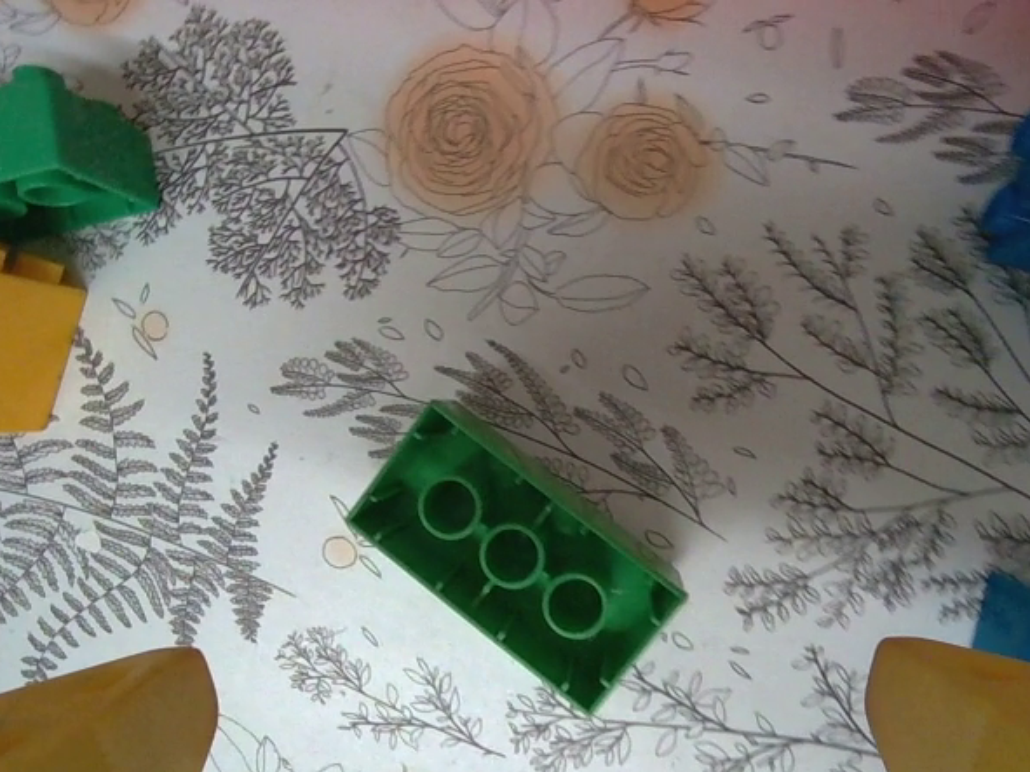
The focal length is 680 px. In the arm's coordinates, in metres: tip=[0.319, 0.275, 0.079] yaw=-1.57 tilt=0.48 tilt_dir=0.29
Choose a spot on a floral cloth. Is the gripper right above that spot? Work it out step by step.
Floral cloth: pixel (807, 401)
Where the gripper would land: (571, 596)
Error right in the image ≈ 0.051 m
Error up in the image ≈ 0.039 m
Image right, in the arm's axes = (cos(yaw), sin(yaw)) = (cos(-1.57), sin(-1.57)) = (0.001, -1.000)
Image up, in the arm's axes = (-sin(yaw), cos(yaw)) = (1.000, 0.001)
Move = error right × image right + error up × image up = 0.051 × (0.001, -1.000) + 0.039 × (1.000, 0.001) = (0.039, -0.051) m
New position = tip + move = (0.319, 0.275) + (0.039, -0.051) = (0.358, 0.224) m
Length of the move = √(0.039² + (-0.051)²) = 0.064 m
Lined up (within 0.02 m)? 0.064 ≥ 0.02, so no
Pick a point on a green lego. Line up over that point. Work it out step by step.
Green lego: pixel (515, 555)
Where the gripper would land: (571, 596)
Error right in the image ≈ -0.012 m
Error up in the image ≈ 0.008 m
Image right, in the arm's axes = (cos(yaw), sin(yaw)) = (cos(-1.57), sin(-1.57)) = (0.001, -1.000)
Image up, in the arm's axes = (-sin(yaw), cos(yaw)) = (1.000, 0.001)
Move = error right × image right + error up × image up = -0.012 × (0.001, -1.000) + 0.008 × (1.000, 0.001) = (0.008, 0.012) m
New position = tip + move = (0.319, 0.275) + (0.008, 0.012) = (0.327, 0.287) m
Length of the move = √(0.008² + 0.012²) = 0.014 m
Lined up before the move (within 0.02 m)? 0.014 < 0.02, so yes
